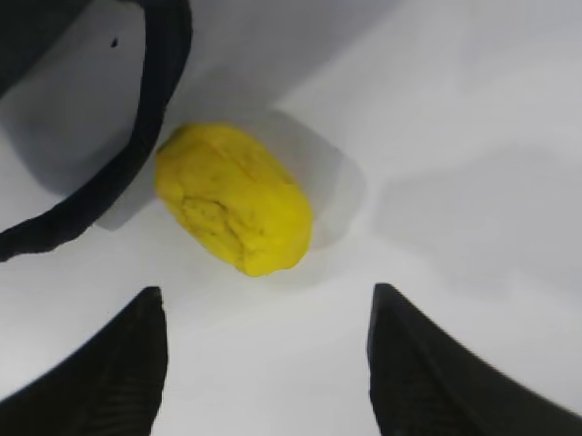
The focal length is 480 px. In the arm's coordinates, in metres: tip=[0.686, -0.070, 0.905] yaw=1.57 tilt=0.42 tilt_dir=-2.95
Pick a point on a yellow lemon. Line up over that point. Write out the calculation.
Yellow lemon: pixel (234, 198)
Going straight down, the gripper lands at: (277, 273)
Gap right in the picture ≈ -0.018 m
Gap up in the picture ≈ 0.032 m
Picture right, in the arm's axes = (cos(yaw), sin(yaw)) = (cos(1.57), sin(1.57)) = (0.001, 1.000)
Picture up, in the arm's axes = (-sin(yaw), cos(yaw)) = (-1.000, 0.001)
Move = gap right · picture right + gap up · picture up = -0.018 · (0.001, 1.000) + 0.032 · (-1.000, 0.001) = (-0.032, -0.018) m
Target = tip + move = (0.686, -0.070) + (-0.032, -0.018) = (0.654, -0.088) m
Length of the move = √((-0.032)² + (-0.018)²) = 0.037 m
Lined up before moving (within 0.02 m)? 0.037 ≥ 0.02, so no
